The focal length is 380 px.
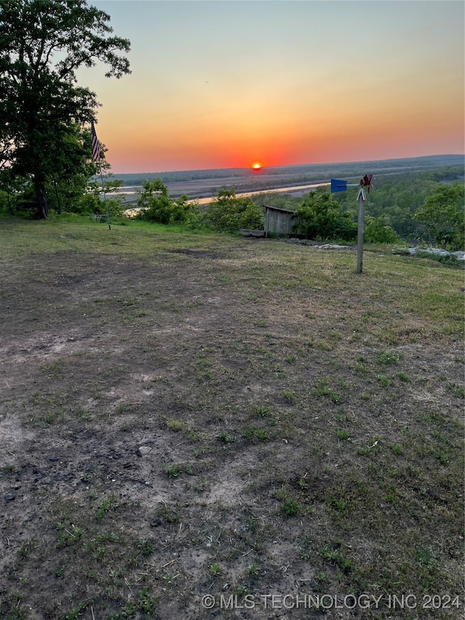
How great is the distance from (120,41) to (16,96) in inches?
151

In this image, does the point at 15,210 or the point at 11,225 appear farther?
the point at 15,210

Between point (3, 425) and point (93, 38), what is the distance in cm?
1391

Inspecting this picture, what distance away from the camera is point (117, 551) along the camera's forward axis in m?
1.70

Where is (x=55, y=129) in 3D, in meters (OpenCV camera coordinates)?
(-5.97, -6.08, 12.67)

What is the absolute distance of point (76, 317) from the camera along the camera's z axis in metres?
4.62

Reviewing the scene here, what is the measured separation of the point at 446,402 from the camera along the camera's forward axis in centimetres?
288

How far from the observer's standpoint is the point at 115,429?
8.37 ft

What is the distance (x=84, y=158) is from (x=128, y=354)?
39.7ft

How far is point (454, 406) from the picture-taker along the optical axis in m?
2.82

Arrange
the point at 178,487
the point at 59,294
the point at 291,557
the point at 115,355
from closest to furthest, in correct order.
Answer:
the point at 291,557 < the point at 178,487 < the point at 115,355 < the point at 59,294

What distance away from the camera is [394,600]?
1516 millimetres

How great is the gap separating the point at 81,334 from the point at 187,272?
2.98m

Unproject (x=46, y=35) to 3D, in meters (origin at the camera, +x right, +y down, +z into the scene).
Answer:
(-5.78, -8.49, 11.64)

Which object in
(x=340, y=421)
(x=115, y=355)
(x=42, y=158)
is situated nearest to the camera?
(x=340, y=421)

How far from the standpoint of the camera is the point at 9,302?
17.0ft

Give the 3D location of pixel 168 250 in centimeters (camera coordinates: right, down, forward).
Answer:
(-155, -144, 906)

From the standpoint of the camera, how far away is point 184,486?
81.9 inches

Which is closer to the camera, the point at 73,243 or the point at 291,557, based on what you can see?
the point at 291,557

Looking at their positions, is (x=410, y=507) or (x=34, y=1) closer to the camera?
(x=410, y=507)

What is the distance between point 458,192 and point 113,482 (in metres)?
31.3

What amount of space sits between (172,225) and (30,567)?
1366cm

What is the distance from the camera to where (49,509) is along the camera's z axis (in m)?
1.93
